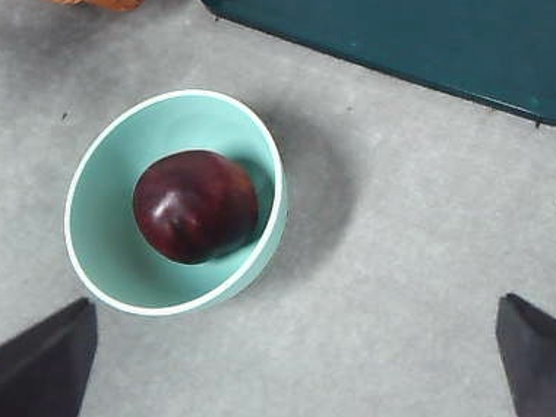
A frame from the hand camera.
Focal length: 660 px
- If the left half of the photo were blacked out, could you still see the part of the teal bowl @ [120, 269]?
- no
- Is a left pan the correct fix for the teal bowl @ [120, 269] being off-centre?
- yes
